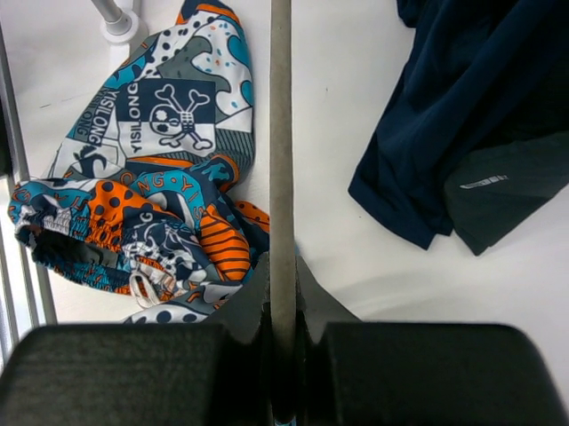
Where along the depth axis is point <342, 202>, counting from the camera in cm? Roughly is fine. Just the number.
44
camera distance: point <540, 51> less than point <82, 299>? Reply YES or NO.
YES
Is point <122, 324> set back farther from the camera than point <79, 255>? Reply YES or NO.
NO
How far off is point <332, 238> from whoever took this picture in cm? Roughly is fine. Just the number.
43
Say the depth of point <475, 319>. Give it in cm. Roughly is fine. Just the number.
40
